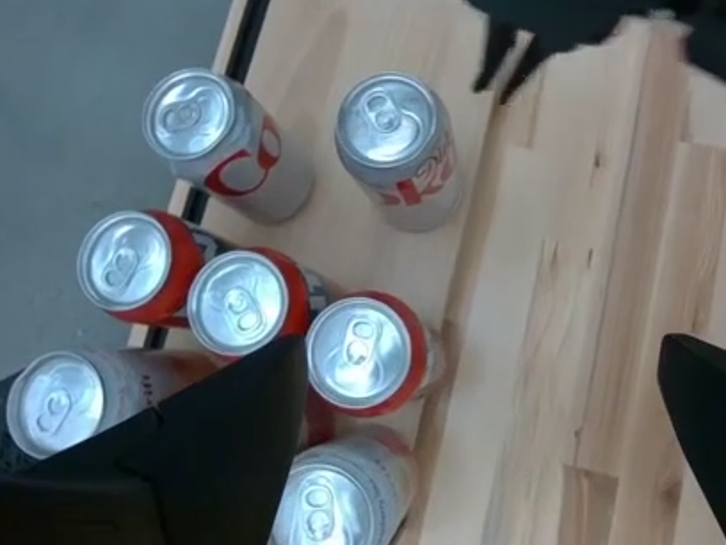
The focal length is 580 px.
**Need depth of the spot at (552, 497) from the camera. Report lengths in mm.**
About 409 mm

**Need depth of the spot at (652, 467) from the camera. Report lengths in mm.**
About 397 mm

**Need depth of the spot at (595, 428) from the camera. Report lengths in mm.**
About 410 mm

